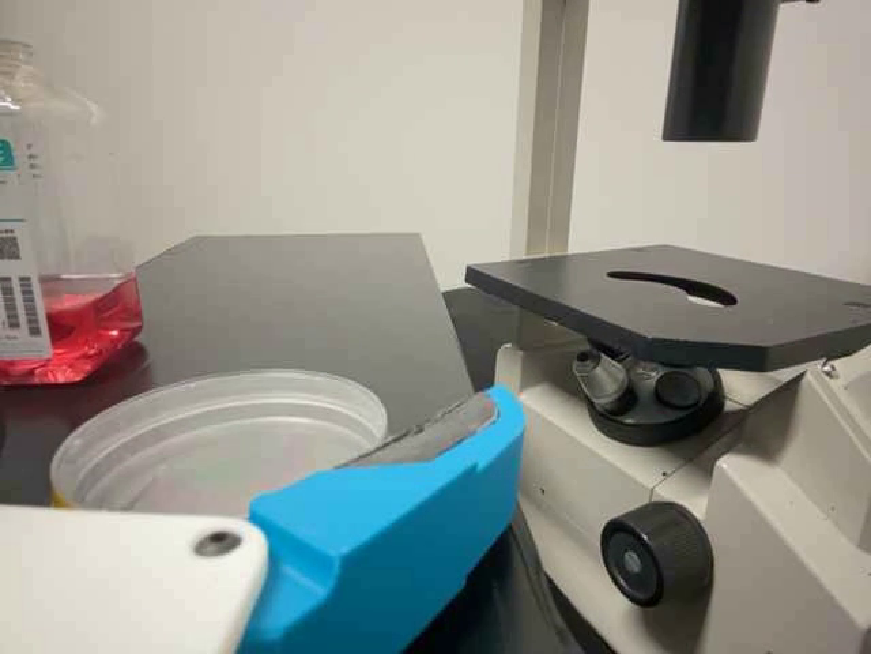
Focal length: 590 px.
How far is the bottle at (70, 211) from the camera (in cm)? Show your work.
True size: about 13.1 cm
Endpoints: (70, 91), (70, 382)
Size in the image = 382 - 91 = 291 px
Depth = focal length * true size / size in the image = 590 * 13.1 / 291 = 26.6 cm
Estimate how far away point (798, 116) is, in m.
0.897
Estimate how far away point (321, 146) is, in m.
0.943
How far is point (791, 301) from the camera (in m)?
0.310
